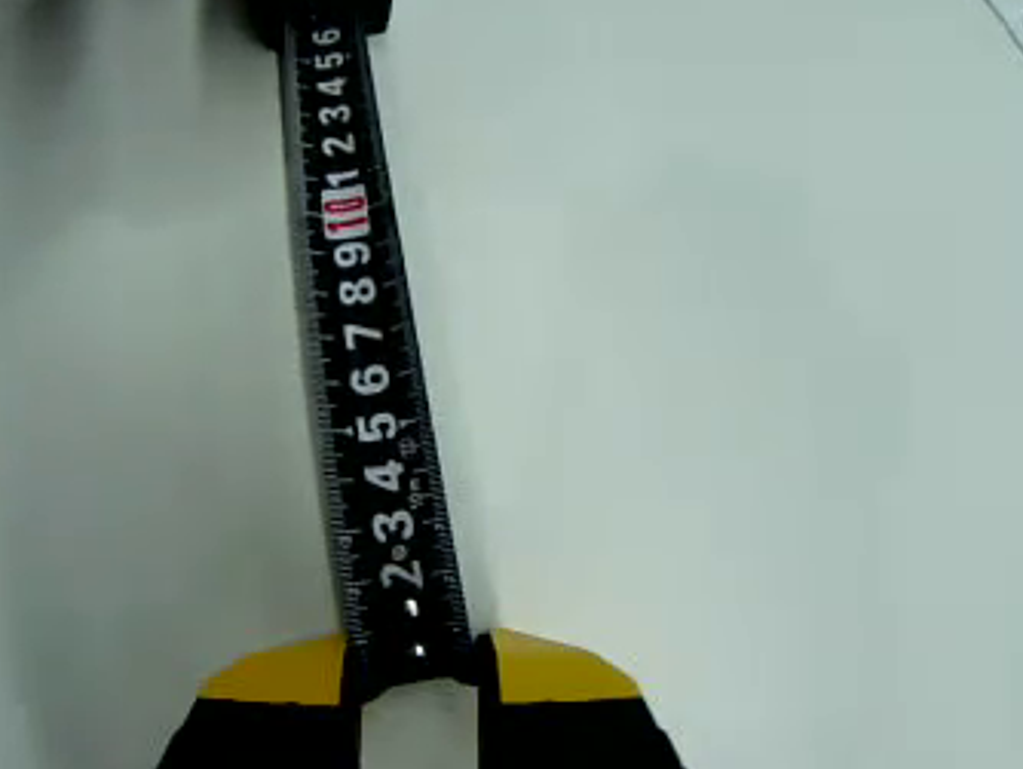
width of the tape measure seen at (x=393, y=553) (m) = 0.023
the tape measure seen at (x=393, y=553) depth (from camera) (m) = 0.115
